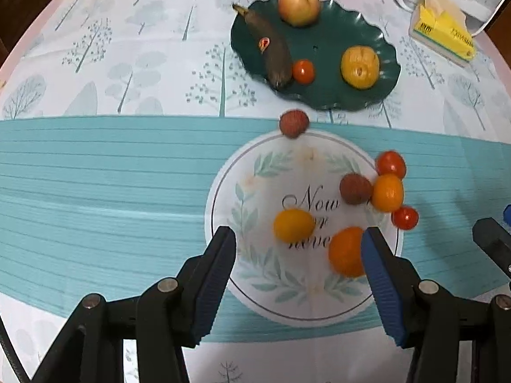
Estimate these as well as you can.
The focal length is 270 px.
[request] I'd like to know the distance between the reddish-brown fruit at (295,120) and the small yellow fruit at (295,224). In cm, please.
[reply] Somewhere around 11 centimetres.
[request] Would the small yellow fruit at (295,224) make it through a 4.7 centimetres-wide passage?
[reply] yes
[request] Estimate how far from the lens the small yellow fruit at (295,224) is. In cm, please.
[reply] Somewhere near 23 centimetres.
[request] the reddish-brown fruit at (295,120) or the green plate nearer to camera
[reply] The reddish-brown fruit sits closer.
